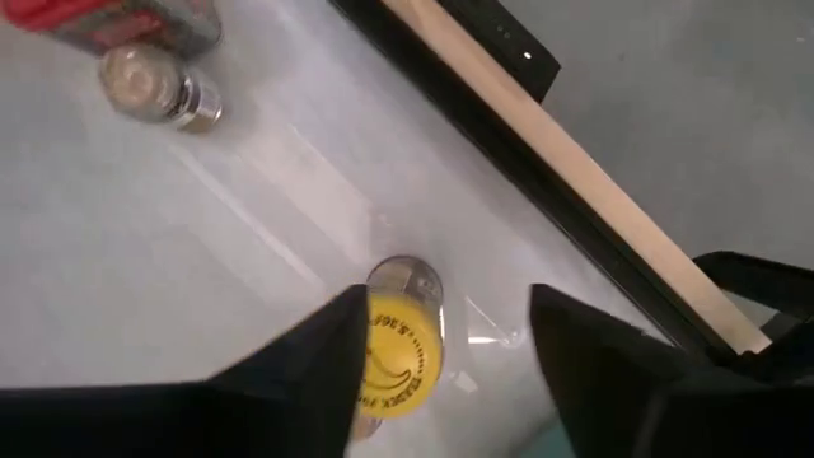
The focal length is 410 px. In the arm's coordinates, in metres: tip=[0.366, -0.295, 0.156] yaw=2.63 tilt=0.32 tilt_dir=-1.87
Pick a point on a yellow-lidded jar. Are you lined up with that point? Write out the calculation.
Yellow-lidded jar: at (403, 346)
Where the gripper would land: (446, 246)
Error right in the picture ≈ -0.017 m
Error up in the picture ≈ -0.030 m
Picture right, in the arm's axes = (cos(yaw), sin(yaw)) = (cos(2.63), sin(2.63)) = (-0.872, 0.490)
Picture up, in the arm's axes = (-sin(yaw), cos(yaw)) = (-0.490, -0.872)
Move = error right × picture right + error up × picture up = -0.017 × (-0.872, 0.490) + (-0.030) × (-0.490, -0.872) = (0.030, 0.018) m
Goal = tip + move = (0.366, -0.295) + (0.030, 0.018) = (0.396, -0.277) m
Distance to move = √(0.030² + 0.018²) = 0.035 m
Lined up (within 0.02 m)? 0.035 ≥ 0.02, so no
